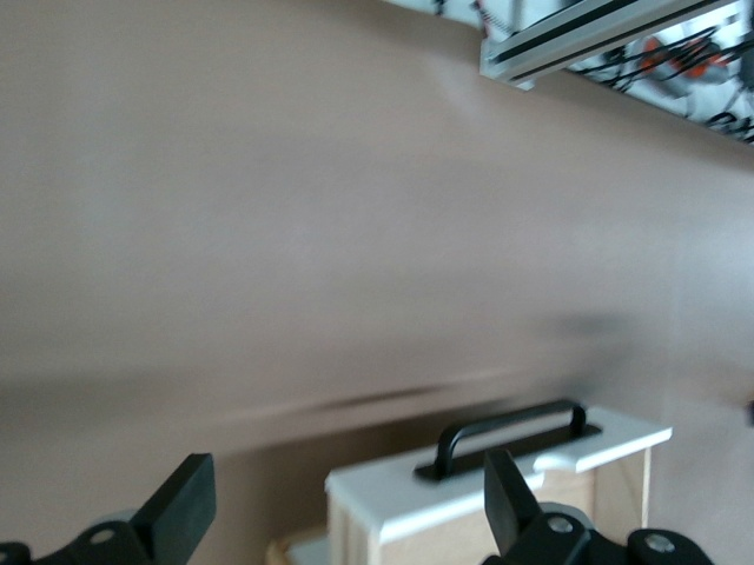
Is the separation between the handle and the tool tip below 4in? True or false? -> False.
